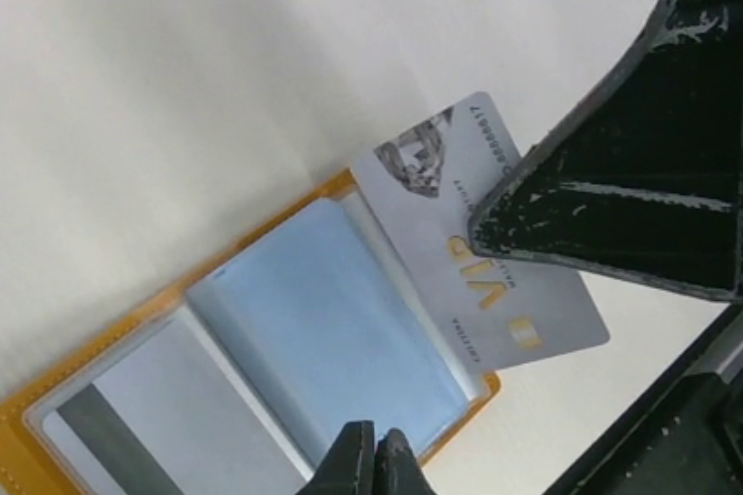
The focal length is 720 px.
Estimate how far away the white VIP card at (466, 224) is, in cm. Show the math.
True span ≈ 8.3 cm
Opposite edges: (416, 127), (537, 358)
Span in the image = √((537 − 416)² + (358 − 127)²) = 261 px
Depth = focal length × true span / span in the image = 720 × 8.3 / 261 = 22.9 cm
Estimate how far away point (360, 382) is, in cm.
24.7
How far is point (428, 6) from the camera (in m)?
0.289
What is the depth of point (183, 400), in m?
0.218
